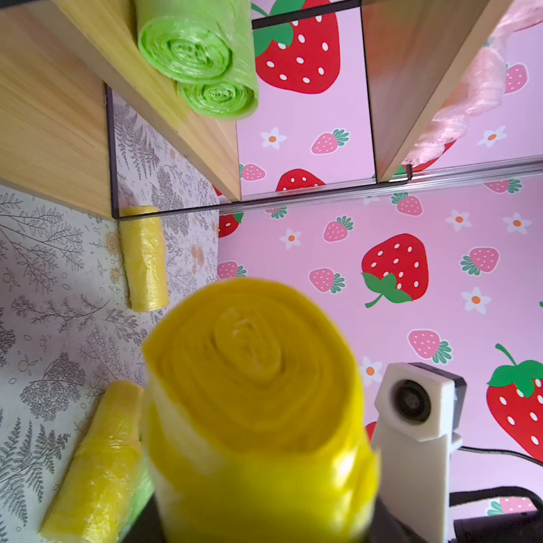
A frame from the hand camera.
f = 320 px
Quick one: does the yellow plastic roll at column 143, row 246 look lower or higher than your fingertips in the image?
higher
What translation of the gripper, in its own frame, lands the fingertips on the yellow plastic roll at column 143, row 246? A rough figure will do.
left: 0.16 metres, down: 0.07 metres, forward: 0.32 metres
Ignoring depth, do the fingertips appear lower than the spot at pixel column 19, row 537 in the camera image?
no
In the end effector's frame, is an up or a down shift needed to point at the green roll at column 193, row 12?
up
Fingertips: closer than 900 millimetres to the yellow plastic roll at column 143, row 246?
yes
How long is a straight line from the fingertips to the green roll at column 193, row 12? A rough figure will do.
0.18 metres
